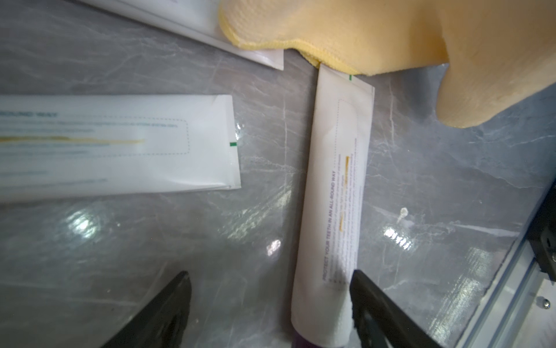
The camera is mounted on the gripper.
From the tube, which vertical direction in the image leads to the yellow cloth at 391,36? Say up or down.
Up.
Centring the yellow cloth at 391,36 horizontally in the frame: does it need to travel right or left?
Left.
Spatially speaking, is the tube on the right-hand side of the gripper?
Yes.
